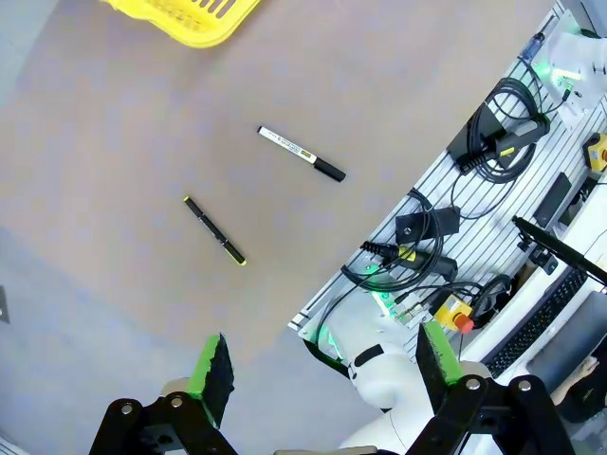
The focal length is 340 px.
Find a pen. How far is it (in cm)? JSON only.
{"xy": [214, 230], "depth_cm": 48.5}
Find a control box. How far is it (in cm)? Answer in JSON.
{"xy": [446, 303], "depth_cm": 75.5}
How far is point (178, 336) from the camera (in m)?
0.558
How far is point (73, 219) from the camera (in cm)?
44.8
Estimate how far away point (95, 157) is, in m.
0.419
